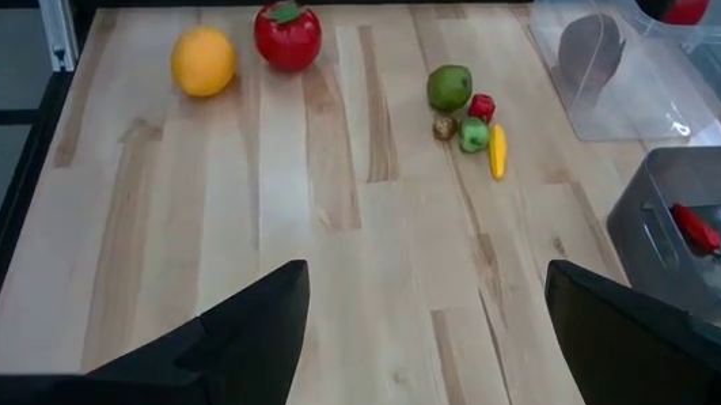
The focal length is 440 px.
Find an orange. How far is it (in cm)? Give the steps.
Position in the image: (204, 53)
Edges: (203, 26), (203, 95)
Size in the image = 95 - 26 = 69 px
Physical size ≈ 6.7 cm
Distance = focal length · physical size / size in the image = 440 · 6.7 / 69 = 42.7 cm
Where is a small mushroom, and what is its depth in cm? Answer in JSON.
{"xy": [446, 125], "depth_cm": 43.9}
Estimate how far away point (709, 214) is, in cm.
42.6
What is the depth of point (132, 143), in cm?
41.2
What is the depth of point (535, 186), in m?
0.428
